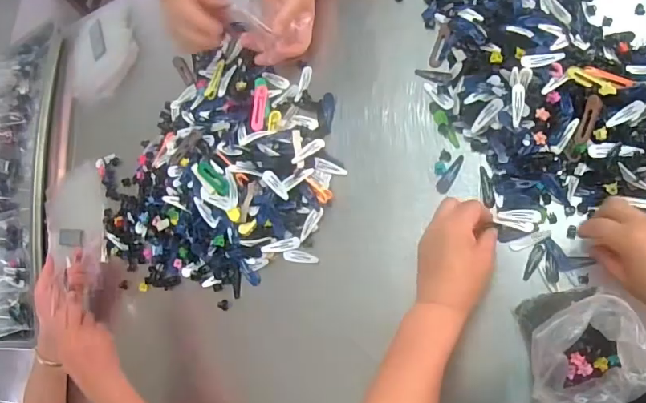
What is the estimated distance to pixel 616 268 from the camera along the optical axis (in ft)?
1.229

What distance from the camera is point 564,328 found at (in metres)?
0.353

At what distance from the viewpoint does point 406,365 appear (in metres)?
0.414

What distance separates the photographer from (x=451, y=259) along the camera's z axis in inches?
17.35

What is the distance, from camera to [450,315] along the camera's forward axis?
0.429m

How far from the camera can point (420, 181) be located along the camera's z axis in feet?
1.797

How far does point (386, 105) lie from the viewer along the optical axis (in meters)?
0.578

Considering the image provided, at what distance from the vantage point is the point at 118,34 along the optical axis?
0.777m
